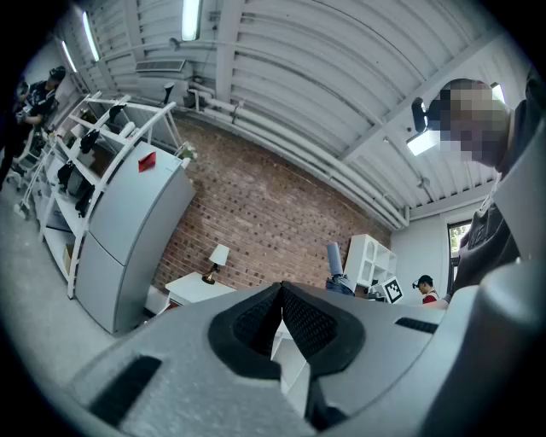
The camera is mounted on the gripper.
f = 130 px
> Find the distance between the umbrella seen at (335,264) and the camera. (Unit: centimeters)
Around 33.4cm.
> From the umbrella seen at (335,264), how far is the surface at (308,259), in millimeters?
Around 1257mm.
